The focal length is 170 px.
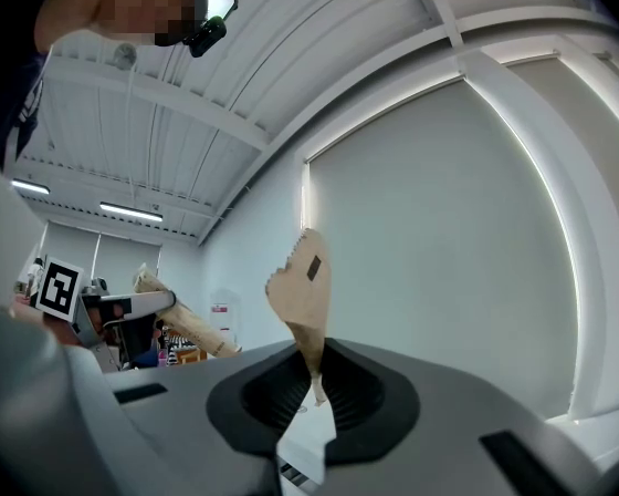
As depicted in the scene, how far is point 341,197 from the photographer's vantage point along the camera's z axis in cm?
127.8

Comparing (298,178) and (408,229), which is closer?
(408,229)

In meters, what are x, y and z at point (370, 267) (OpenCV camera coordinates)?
(0.379, 0.119, 0.990)

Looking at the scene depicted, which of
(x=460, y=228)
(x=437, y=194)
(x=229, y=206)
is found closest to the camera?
(x=460, y=228)

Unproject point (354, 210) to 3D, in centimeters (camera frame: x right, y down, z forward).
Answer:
(32.2, -26.9, 116.6)

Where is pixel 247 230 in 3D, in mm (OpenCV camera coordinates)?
(-789, -218, 2048)

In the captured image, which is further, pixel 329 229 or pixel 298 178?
pixel 298 178

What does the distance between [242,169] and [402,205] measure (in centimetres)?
212.1

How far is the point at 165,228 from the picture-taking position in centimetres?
360.5

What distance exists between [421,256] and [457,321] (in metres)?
0.38

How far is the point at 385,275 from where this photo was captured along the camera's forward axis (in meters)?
0.92

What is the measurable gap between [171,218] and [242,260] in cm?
274.0

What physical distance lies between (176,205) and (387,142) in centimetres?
334.1

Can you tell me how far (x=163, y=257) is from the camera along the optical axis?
11.560ft

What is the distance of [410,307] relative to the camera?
0.77m

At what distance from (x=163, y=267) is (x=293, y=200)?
4.18 m

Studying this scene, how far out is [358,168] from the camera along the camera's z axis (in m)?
1.21

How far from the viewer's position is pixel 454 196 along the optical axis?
2.350ft

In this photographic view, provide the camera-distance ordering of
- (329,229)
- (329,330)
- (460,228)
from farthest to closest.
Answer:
(329,229)
(329,330)
(460,228)

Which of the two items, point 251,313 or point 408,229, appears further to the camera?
point 251,313

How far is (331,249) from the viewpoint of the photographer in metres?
1.24

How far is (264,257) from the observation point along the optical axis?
1583 mm

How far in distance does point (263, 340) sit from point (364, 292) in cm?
102.0
